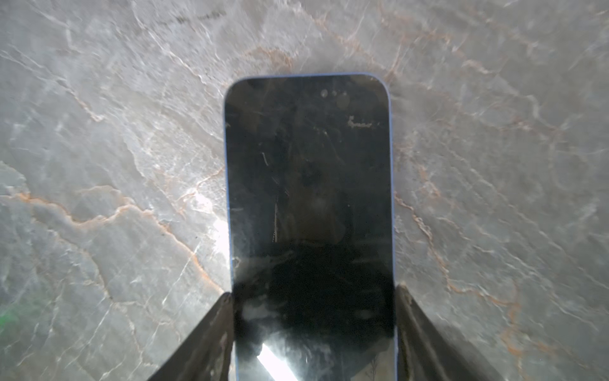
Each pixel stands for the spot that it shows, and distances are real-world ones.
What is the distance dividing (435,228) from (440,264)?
0.77 inches

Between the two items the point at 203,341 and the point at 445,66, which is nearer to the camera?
the point at 203,341

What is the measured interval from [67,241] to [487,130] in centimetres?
25.2

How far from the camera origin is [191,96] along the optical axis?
4.84 inches

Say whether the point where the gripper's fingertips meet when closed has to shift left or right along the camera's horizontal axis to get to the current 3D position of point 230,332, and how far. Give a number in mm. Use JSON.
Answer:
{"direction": "left", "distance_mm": 35}

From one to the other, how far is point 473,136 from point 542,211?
0.06 metres

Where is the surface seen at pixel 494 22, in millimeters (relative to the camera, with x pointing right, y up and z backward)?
(95, 78, -112)

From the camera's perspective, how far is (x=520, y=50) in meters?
0.11

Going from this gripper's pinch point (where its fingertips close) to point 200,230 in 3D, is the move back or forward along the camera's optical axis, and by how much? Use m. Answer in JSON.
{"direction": "forward", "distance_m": 0.033}

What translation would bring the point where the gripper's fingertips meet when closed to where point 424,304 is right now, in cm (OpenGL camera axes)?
(6.5, -1.5, -2.9)

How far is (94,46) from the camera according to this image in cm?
12.4

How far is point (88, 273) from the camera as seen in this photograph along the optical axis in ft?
0.43

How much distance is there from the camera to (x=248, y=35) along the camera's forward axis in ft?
0.39

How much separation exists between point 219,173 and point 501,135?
0.516 ft

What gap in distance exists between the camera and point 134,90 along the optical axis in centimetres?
12.4

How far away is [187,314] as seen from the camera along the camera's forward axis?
13.1 cm

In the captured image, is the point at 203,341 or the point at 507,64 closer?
the point at 203,341

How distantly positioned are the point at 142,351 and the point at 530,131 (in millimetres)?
256

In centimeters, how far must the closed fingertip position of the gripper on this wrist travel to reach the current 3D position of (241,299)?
3.1

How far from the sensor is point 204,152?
4.90 inches

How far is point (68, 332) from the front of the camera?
135 mm

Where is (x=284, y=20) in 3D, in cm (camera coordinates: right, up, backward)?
(-1.5, 8.3, -11.7)

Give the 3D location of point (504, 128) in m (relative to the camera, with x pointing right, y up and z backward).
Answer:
(0.103, 0.027, -0.115)
